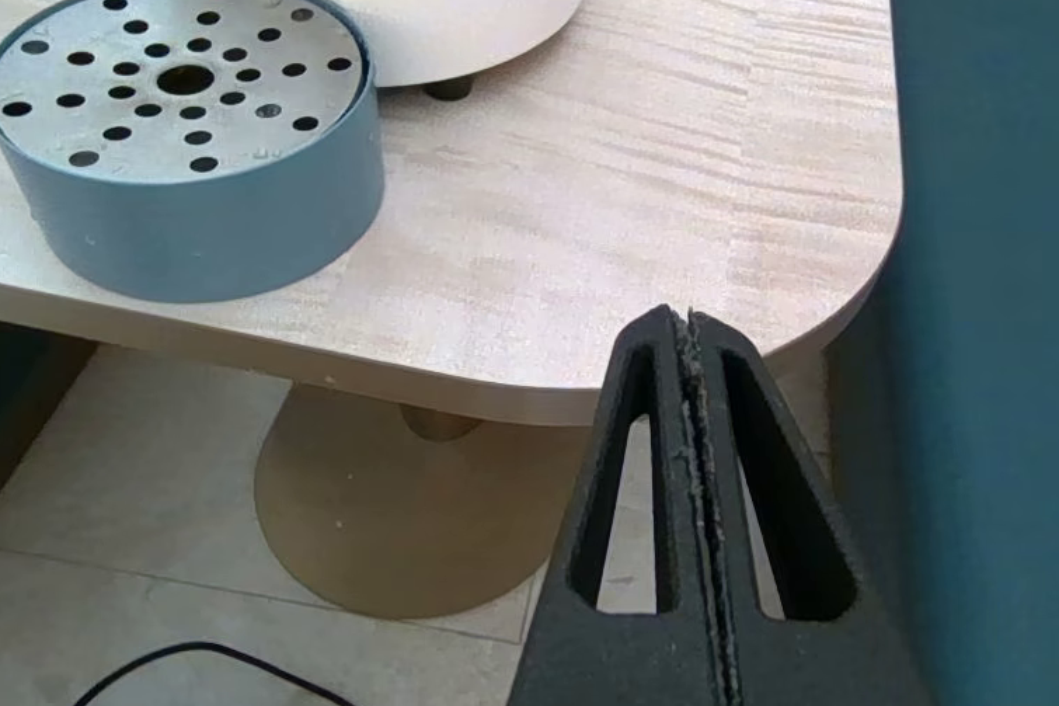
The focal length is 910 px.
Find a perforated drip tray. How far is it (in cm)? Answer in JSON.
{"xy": [178, 91], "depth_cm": 30.3}
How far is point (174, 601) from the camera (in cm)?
96.6
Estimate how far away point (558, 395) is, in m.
0.296
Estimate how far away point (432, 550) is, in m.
1.020
